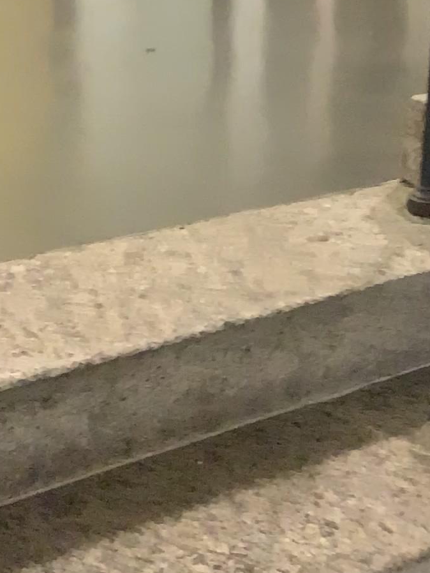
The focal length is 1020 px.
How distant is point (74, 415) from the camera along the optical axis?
3.95ft

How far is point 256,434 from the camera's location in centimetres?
133

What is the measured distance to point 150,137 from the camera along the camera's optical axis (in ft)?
6.20

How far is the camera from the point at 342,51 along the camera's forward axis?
2528mm

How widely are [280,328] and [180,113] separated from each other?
0.83m

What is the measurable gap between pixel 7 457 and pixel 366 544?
0.41 meters

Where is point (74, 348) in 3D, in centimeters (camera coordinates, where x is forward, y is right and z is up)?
(119, -16, -7)

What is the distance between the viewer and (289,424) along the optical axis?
1346mm

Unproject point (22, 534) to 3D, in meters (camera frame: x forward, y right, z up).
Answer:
(1.15, -0.21, -0.27)

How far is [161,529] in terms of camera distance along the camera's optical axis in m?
1.15

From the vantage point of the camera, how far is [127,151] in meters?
1.81

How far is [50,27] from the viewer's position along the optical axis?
2.70 m

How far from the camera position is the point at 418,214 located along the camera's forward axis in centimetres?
157

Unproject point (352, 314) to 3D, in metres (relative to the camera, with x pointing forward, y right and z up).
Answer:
(1.37, 0.18, -0.04)
